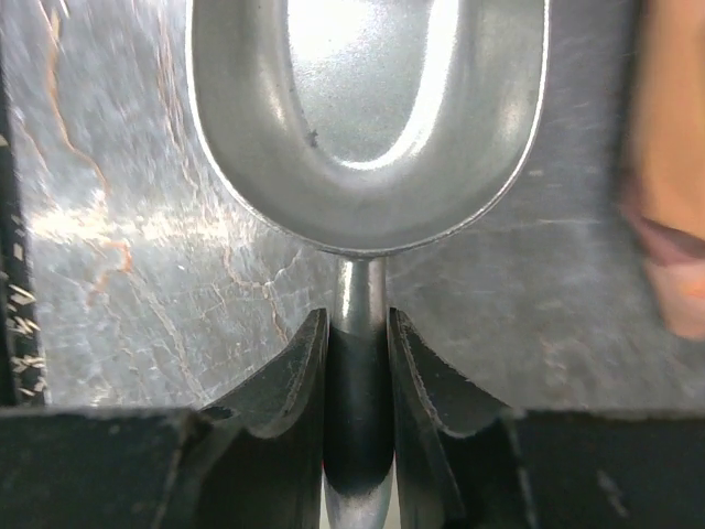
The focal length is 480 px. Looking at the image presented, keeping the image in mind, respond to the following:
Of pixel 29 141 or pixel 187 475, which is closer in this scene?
pixel 187 475

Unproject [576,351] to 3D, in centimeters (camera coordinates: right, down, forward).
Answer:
(11.5, 4.4, 23.9)

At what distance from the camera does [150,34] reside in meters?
0.18

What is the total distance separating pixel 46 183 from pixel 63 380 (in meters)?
0.09

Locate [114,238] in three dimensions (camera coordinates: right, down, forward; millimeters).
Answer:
(-102, -11, 205)

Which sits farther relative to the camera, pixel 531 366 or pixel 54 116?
pixel 531 366

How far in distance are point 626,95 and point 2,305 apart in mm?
290

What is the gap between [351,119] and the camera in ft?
0.45

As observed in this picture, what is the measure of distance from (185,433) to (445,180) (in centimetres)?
11.2

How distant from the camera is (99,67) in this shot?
0.19 metres

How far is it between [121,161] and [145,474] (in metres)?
0.19

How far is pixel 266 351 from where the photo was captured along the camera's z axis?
0.23 meters

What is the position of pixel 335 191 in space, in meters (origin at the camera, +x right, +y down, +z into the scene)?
(-0.005, -0.020, 0.132)

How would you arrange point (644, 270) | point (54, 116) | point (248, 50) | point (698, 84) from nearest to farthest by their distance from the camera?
1. point (248, 50)
2. point (698, 84)
3. point (54, 116)
4. point (644, 270)

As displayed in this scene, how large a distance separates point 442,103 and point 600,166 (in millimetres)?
116

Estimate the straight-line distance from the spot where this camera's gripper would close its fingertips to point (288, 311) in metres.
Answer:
0.08

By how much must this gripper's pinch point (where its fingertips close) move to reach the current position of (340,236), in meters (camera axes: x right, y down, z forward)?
(-0.005, -0.025, -0.026)

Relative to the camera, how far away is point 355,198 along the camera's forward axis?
0.434 ft

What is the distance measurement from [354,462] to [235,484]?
0.249 feet

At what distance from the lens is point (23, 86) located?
0.612 feet

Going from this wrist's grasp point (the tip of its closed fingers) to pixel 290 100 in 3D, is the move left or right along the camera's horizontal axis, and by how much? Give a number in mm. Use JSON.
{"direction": "left", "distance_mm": 19}

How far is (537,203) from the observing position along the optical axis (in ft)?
0.71

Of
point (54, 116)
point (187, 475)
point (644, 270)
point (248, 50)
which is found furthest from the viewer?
point (644, 270)

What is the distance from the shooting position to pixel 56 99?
18.9 cm

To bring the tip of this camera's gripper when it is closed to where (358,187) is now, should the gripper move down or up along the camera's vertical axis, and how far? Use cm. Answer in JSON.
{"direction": "up", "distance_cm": 4.0}

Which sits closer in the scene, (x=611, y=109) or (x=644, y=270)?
(x=611, y=109)

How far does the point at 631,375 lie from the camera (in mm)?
246
